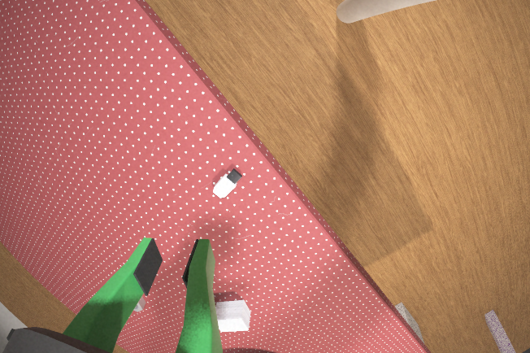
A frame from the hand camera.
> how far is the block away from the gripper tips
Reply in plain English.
The Euclidean distance from the gripper fingertips to the block is 30.6 centimetres.
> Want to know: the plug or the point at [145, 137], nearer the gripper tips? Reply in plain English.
Weighing the plug against the point at [145, 137], the one closer to the hand is the plug.
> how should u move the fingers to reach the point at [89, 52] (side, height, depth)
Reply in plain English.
The TCP reaches the point at [89, 52] after a tool-frame translation of 16.8 centimetres left, 9.4 centimetres up and 18.5 centimetres forward.
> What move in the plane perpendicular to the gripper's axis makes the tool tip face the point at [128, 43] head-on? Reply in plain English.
For a straight-on approach to the point at [128, 43], shift the end effector 11.4 centimetres left and 9.3 centimetres up.
